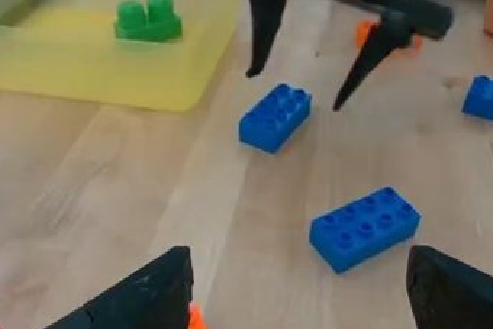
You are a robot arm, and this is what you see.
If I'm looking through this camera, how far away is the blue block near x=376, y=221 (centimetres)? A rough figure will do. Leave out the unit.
29
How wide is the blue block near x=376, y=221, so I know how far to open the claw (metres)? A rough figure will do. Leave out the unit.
0.03
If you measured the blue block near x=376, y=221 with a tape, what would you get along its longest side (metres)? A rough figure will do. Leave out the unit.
0.07
